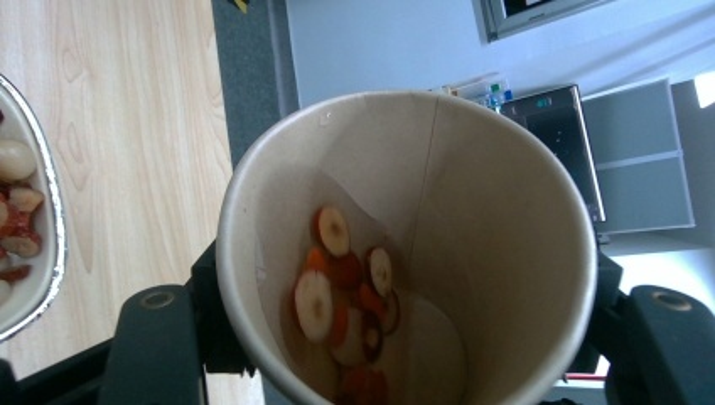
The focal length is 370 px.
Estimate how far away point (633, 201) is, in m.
1.68
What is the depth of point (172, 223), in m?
0.40
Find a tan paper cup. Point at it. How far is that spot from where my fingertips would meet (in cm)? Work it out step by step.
Where the fingertips would meet: pixel (385, 223), depth: about 11.2 cm
Tan paper cup: pixel (452, 191), depth: about 11.1 cm
Forward = object depth - fingertip depth = 11.1 - 11.2 = -0.1 cm
Right of the fingertips: about 2.0 cm
Down from the fingertips: about -1.0 cm
Straight-line distance = sqrt(forward^2 + right^2 + down^2) = sqrt((-0.1)^2 + 2.0^2 + (-1.0)^2) = 2.2 cm
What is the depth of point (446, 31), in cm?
136.4
